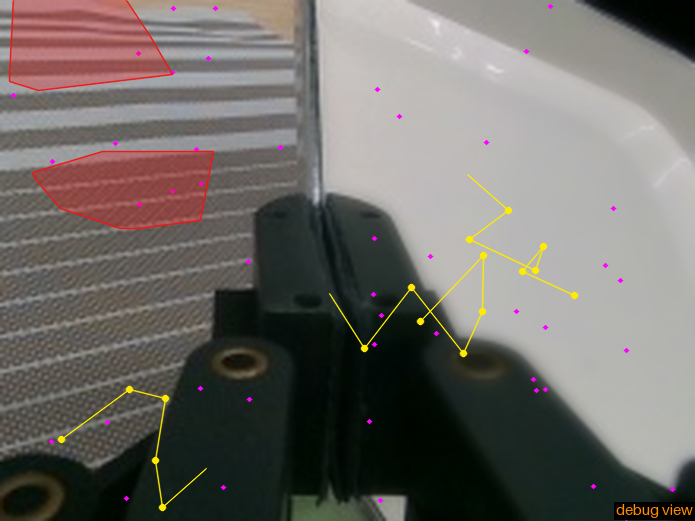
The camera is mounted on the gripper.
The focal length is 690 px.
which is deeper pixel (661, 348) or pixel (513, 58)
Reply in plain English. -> The more distant is pixel (513, 58).
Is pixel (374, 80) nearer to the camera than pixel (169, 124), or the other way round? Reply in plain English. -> That's pixel (374, 80).
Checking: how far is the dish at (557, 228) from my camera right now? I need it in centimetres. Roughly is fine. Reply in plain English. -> The dish at (557, 228) sits about 18 cm away.
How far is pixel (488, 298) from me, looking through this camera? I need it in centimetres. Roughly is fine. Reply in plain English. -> I'd say 15 cm.
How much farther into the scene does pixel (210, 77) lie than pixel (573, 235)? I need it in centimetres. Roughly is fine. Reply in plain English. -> Around 17 cm deeper.
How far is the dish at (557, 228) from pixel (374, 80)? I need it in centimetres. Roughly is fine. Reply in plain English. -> About 6 cm apart.
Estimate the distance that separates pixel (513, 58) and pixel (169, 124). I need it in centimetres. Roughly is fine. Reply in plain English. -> My estimate is 17 cm.
